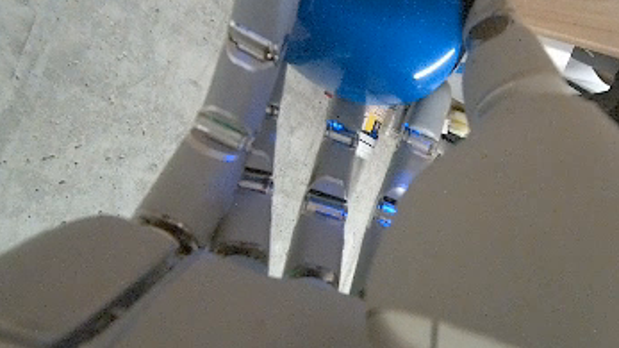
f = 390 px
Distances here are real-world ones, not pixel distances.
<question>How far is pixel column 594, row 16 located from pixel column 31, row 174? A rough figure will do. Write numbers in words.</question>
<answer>Five hundred seventy-three millimetres.</answer>
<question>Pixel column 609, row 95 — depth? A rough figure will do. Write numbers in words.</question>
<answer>Three hundred ninety-five millimetres.</answer>
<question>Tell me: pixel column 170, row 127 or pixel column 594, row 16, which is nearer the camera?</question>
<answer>Pixel column 594, row 16.</answer>
